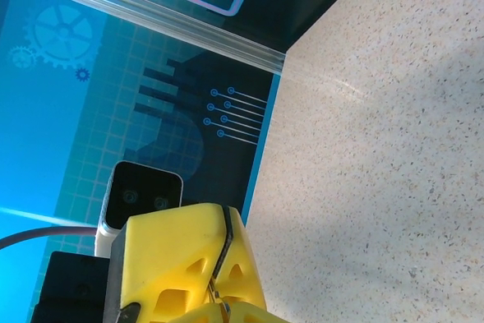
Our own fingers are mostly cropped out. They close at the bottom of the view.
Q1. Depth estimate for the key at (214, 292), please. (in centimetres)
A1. 10.0 centimeters

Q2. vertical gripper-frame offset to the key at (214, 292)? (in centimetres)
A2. up 0.2 centimeters

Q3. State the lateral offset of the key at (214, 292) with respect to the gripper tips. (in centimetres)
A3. left 0.4 centimeters

